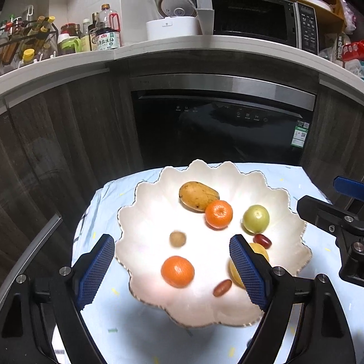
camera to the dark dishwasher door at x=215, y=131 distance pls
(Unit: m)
Roughly 0.518 m.
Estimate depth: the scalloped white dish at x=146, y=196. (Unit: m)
0.279 m, roughly.
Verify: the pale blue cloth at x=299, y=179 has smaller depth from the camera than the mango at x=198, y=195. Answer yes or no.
no
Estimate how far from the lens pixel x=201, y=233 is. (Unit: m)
Estimated at 0.277 m.
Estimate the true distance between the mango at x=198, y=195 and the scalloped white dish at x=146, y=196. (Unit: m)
Around 0.088 m.
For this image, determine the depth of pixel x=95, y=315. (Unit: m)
Approximately 0.162 m.
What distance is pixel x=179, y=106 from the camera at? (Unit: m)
Estimated at 0.504 m.
